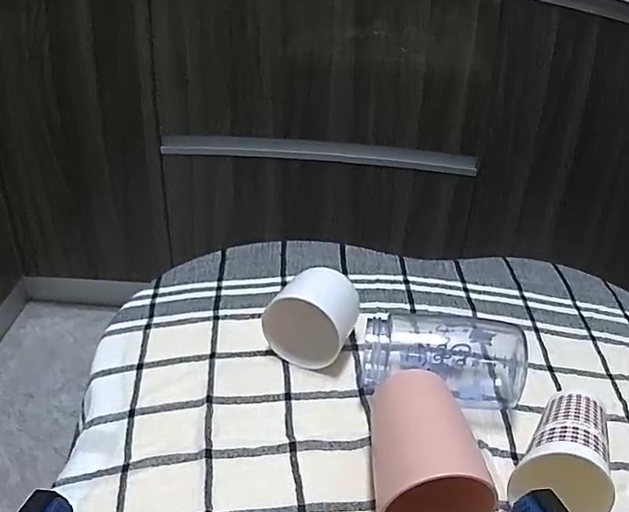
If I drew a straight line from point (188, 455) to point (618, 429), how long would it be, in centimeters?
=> ~35.2 cm.
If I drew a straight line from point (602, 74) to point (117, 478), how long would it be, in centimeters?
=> ~98.9 cm.
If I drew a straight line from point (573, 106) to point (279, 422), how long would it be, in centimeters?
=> ~83.6 cm.
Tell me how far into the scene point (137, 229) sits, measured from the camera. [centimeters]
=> ~116.0 cm.
